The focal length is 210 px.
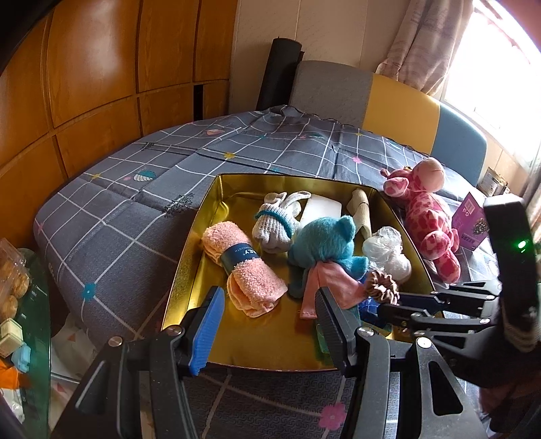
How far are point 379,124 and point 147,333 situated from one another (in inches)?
42.44

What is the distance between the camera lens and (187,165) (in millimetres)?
423

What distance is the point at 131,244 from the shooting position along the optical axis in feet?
0.837

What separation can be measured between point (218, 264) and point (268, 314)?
0.283 ft

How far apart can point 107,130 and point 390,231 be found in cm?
89.3

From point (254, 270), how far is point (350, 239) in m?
0.103

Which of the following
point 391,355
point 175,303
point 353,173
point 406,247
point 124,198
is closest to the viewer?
point 391,355

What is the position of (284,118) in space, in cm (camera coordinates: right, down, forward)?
(7.0, -50.8, 79.8)

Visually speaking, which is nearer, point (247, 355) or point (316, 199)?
point (247, 355)

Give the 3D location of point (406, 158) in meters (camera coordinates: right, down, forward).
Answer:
(0.523, -0.292, 0.624)

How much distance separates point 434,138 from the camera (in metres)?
0.680

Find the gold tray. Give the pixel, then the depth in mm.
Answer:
(189, 256), 212 mm

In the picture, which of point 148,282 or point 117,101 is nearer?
point 148,282

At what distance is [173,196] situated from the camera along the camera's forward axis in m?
0.345

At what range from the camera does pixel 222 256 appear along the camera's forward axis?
22.3cm

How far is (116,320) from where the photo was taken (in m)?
0.173

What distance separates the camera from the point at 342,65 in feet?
2.334

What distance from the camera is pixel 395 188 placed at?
282 millimetres
